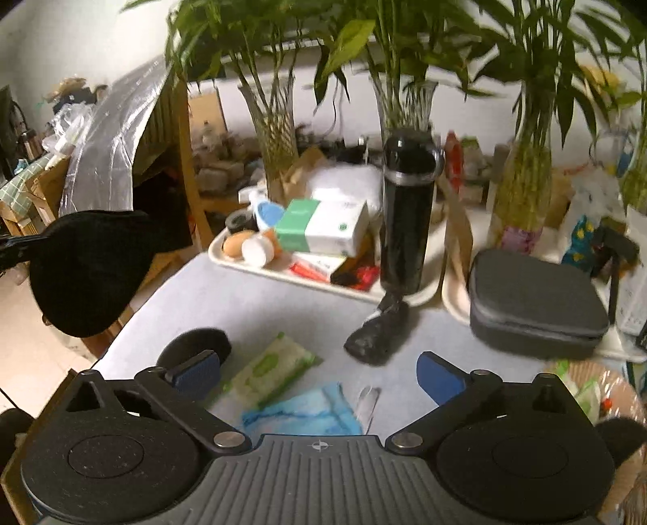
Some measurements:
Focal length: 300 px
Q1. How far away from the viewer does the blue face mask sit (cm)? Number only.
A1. 32.8

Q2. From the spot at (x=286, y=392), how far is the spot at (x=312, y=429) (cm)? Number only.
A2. 6.6

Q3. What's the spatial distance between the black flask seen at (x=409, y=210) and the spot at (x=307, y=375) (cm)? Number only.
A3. 24.3

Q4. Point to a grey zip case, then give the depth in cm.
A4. (x=534, y=303), 31.0 centimetres

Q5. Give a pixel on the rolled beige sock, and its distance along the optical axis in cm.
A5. Can't see any rolled beige sock.

